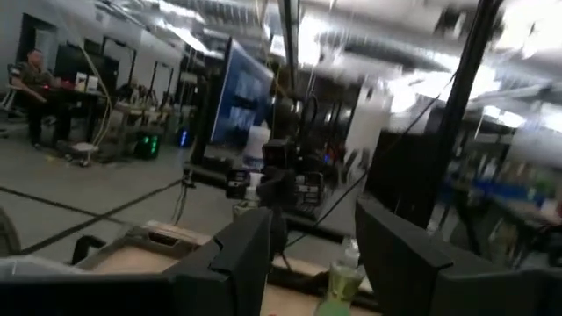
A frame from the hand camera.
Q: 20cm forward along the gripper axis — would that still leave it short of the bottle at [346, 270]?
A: yep
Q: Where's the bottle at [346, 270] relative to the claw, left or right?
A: right
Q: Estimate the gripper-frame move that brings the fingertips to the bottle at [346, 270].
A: 10.1cm to the right, 30.0cm down, 31.1cm forward
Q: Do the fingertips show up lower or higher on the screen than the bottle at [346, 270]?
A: higher
